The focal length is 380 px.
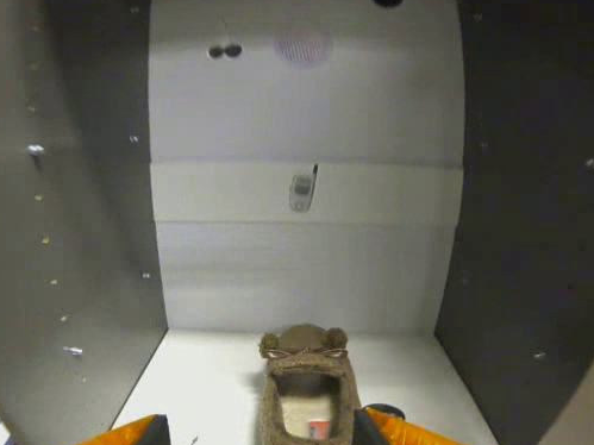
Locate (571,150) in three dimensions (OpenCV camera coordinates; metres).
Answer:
(0.214, -0.067, 0.234)

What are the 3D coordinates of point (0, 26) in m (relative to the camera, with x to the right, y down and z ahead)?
(-0.167, -0.138, 0.141)

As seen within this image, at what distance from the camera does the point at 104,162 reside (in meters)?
0.31

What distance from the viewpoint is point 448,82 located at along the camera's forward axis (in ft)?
1.38

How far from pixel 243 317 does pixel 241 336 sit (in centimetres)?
2.9

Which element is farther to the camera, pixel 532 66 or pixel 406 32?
pixel 406 32

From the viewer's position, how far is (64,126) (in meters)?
0.24

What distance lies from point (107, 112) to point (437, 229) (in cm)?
40.2

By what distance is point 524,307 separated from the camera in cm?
29.2

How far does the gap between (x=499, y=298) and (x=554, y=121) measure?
202mm

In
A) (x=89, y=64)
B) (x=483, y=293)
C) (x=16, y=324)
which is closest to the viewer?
(x=16, y=324)

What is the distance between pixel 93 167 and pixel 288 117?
0.23 metres

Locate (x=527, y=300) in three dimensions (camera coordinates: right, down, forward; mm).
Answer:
(206, 74, 287)

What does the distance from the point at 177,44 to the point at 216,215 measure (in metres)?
0.25

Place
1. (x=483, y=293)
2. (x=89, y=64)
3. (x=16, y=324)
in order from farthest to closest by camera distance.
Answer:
1. (x=483, y=293)
2. (x=89, y=64)
3. (x=16, y=324)

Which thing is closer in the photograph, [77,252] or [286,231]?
[77,252]

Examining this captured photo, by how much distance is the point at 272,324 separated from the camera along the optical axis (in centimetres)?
48.6

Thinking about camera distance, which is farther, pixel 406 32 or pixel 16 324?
pixel 406 32

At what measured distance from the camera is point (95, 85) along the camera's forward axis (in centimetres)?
27.8

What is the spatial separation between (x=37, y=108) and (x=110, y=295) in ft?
0.66

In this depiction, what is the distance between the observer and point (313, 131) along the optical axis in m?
0.43

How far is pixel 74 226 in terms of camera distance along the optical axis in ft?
0.84

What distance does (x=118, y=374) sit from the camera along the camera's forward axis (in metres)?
0.31
